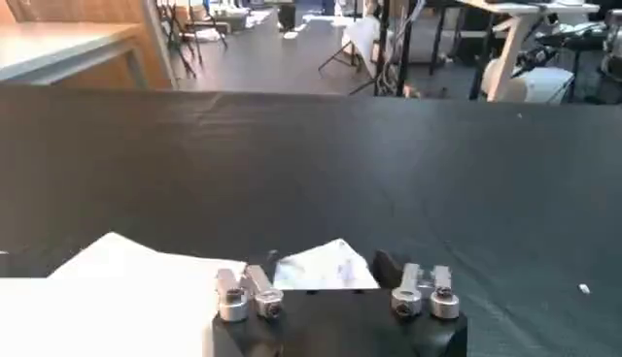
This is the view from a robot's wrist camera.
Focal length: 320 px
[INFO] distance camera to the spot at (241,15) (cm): 500
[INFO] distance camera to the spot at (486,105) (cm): 44
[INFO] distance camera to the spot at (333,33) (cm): 471
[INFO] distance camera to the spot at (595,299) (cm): 20
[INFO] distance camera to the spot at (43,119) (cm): 43
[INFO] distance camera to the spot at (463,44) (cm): 348
